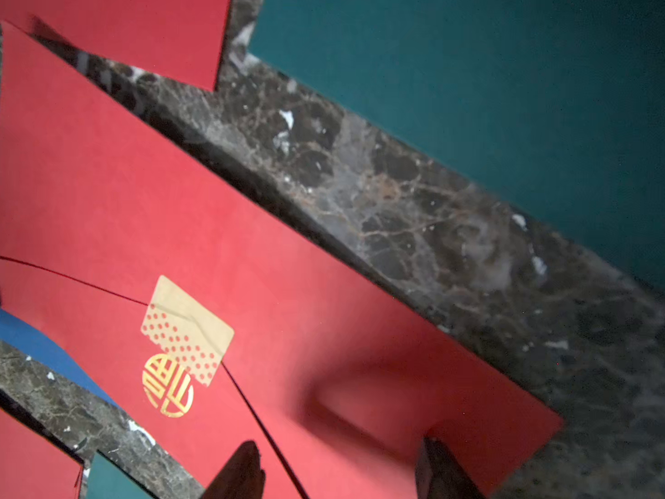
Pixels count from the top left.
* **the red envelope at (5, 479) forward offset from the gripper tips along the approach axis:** 0.048 metres
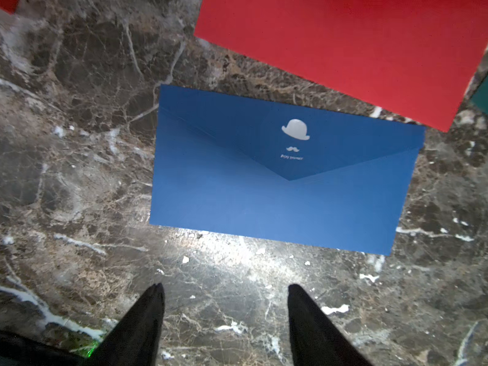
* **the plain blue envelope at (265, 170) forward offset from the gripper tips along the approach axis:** 0.097 metres
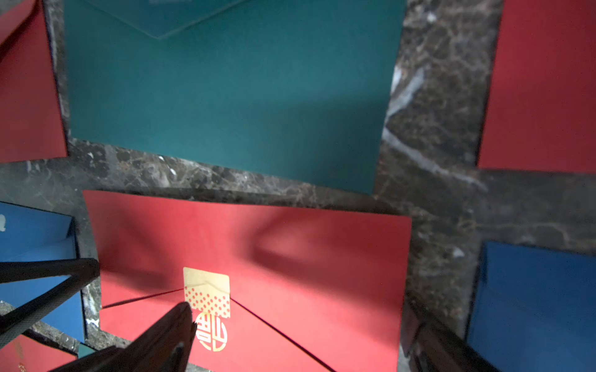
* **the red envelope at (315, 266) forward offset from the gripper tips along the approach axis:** 0.015 metres
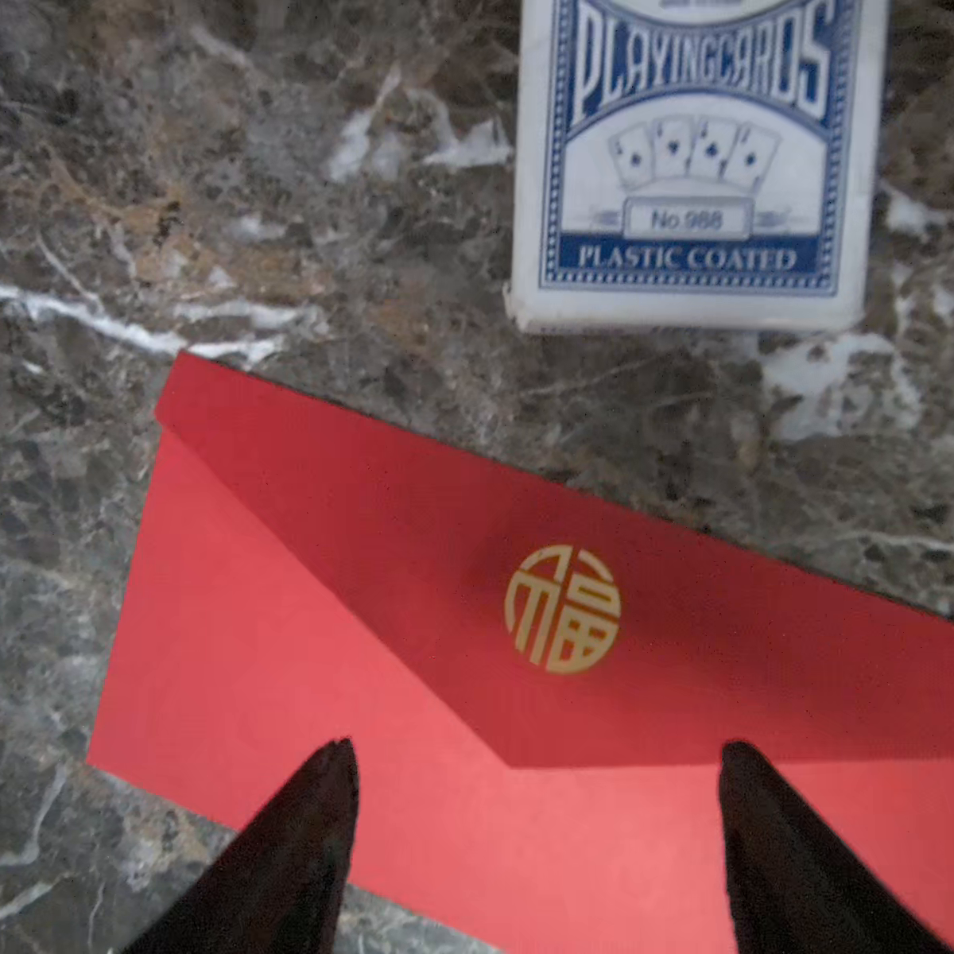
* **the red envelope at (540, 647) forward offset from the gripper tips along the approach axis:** 0.028 metres
